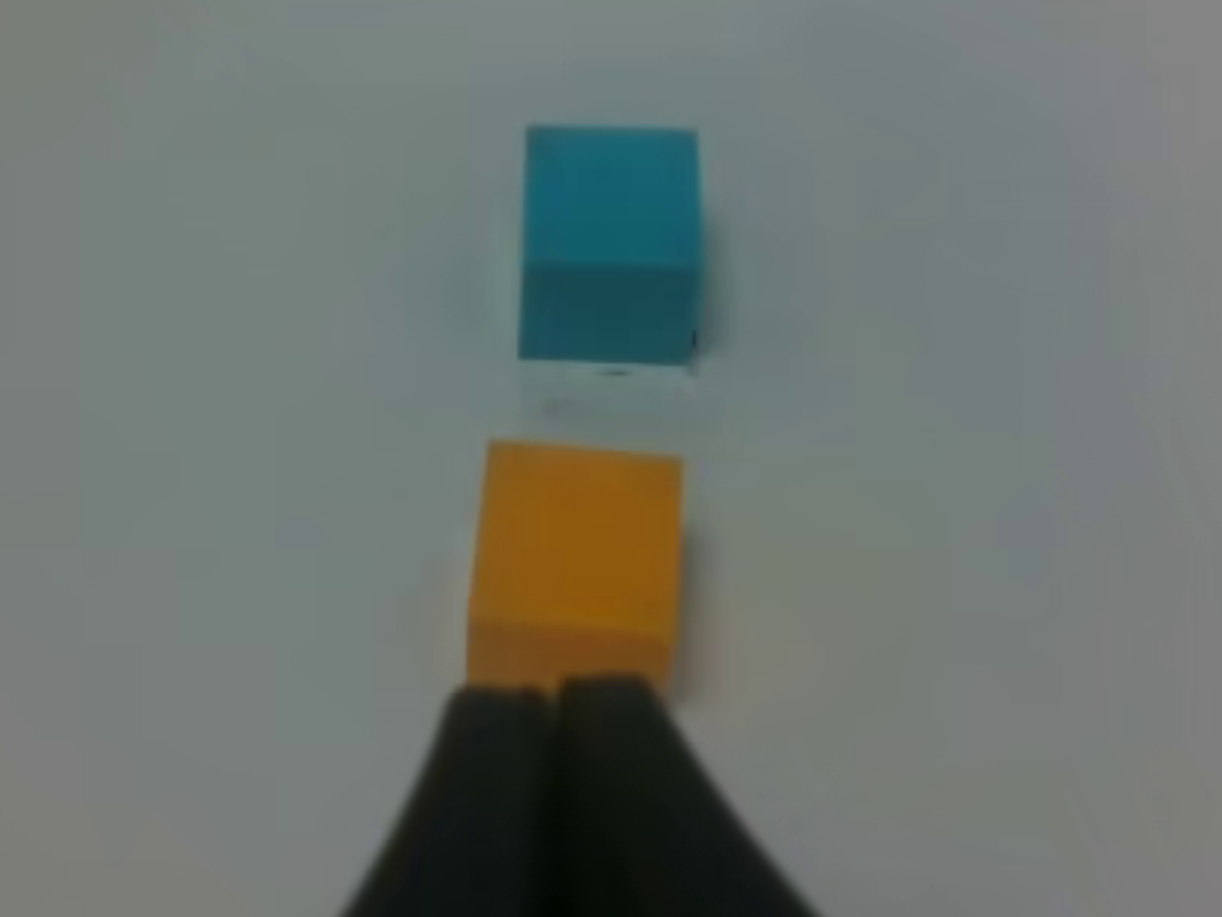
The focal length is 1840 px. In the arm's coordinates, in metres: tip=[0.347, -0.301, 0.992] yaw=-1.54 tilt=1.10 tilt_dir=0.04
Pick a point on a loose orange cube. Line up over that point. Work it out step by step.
Loose orange cube: at (576, 561)
Spot straight below the gripper: below the picture
Offset right in the picture ≈ 0.022 m
Offset up in the picture ≈ 0.139 m
Picture right, in the arm's axes = (cos(yaw), sin(yaw)) = (cos(-1.54), sin(-1.54)) = (0.031, -1.000)
Picture up, in the arm's axes = (-sin(yaw), cos(yaw)) = (1.000, 0.031)
Move = offset right * picture right + offset up * picture up = 0.022 * (0.031, -1.000) + 0.139 * (1.000, 0.031) = (0.140, -0.018) m
New position = tip + move = (0.347, -0.301) + (0.140, -0.018) = (0.487, -0.319) m
Distance to move = sqrt(0.140^2 + (-0.018)^2) = 0.141 m
Lined up before the move (within 0.02 m)? 0.141 >= 0.02, so no
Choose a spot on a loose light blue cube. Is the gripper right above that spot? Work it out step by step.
Loose light blue cube: at (609, 240)
Spot straight below the gripper: below the picture
Offset right in the picture ≈ 0.035 m
Offset up in the picture ≈ 0.219 m
Picture right, in the arm's axes = (cos(yaw), sin(yaw)) = (cos(-1.54), sin(-1.54)) = (0.031, -1.000)
Picture up, in the arm's axes = (-sin(yaw), cos(yaw)) = (1.000, 0.031)
Move = offset right * picture right + offset up * picture up = 0.035 * (0.031, -1.000) + 0.219 * (1.000, 0.031) = (0.220, -0.028) m
New position = tip + move = (0.347, -0.301) + (0.220, -0.028) = (0.567, -0.329) m
Distance to move = sqrt(0.220^2 + (-0.028)^2) = 0.222 m
Lined up (within 0.02 m)? 0.222 >= 0.02, so no
